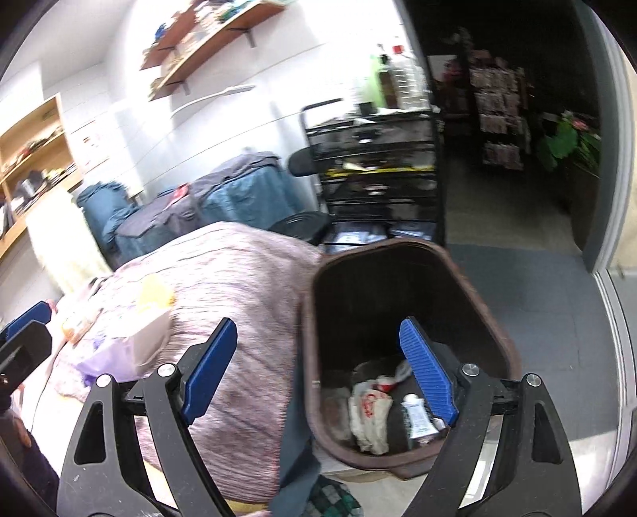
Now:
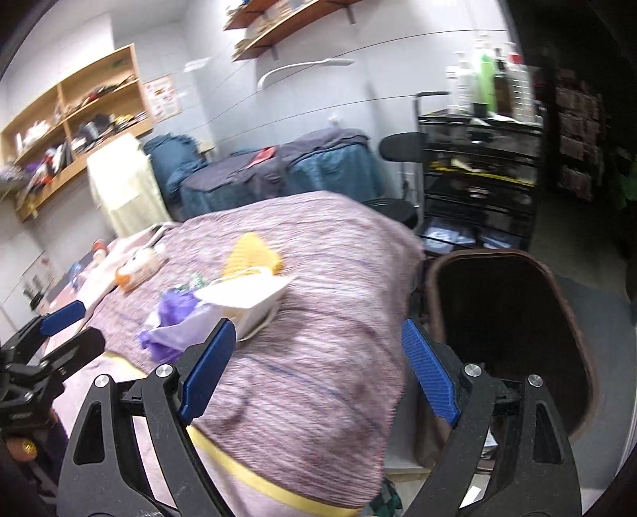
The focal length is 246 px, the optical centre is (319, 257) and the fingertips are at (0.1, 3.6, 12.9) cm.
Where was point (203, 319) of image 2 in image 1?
[110, 352]
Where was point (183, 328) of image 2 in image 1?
[96, 360]
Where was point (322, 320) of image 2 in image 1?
[195, 339]
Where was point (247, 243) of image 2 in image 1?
[149, 284]
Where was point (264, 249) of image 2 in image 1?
[161, 286]
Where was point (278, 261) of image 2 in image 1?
[172, 295]
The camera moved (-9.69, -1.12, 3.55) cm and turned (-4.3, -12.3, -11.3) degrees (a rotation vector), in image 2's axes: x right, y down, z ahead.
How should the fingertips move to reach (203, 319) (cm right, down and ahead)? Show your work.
Match in image 1: (110, 352)
Lens distortion: too large to triangulate
Depth by eye ≈ 20.1 cm
Right of the camera ≈ -10.6 cm
Down from the camera ≈ 5.7 cm
From the fingertips = (right, down, depth) - fingertips = (-10.6, 5.7, 20.1) - (0.1, 3.6, 12.9) = (-10.7, 2.1, 7.2) cm
Is that point where the fingertips would close? no
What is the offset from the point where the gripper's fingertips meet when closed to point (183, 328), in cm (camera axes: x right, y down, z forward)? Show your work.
Match in image 1: (96, 360)
Lens distortion: too large to triangulate
Depth by eye ≈ 18.7 cm
Right of the camera ≈ -12.1 cm
Down from the camera ≈ 6.4 cm
From the fingertips = (right, down, depth) - fingertips = (-12.1, 6.4, 18.7) - (0.1, 3.6, 12.9) = (-12.2, 2.8, 5.8) cm
Is that point where the fingertips would close? no
